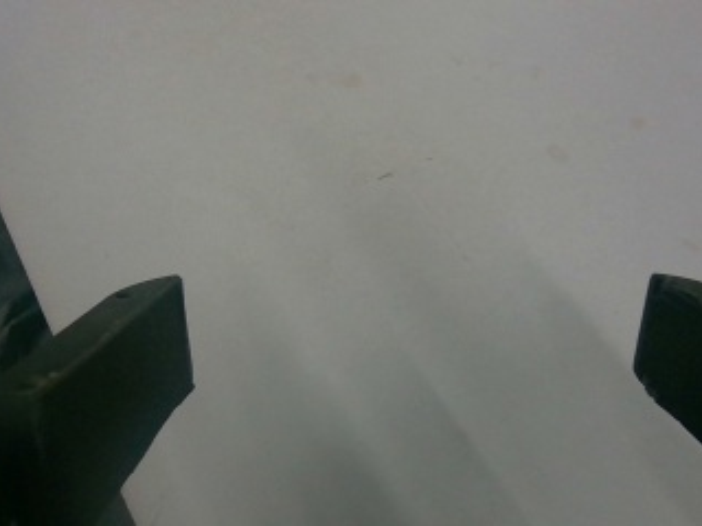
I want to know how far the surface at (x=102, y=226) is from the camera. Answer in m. About 0.163 m from the camera.
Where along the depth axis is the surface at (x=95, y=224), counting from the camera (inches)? 6.4 in, roughly.
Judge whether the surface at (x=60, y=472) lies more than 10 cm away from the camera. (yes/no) no
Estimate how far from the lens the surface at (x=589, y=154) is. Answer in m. Roughly 0.183 m.
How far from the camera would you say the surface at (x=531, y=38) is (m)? The surface at (x=531, y=38) sits about 0.213 m away.
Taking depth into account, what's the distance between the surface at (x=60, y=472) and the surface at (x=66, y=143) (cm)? ~15.4 cm
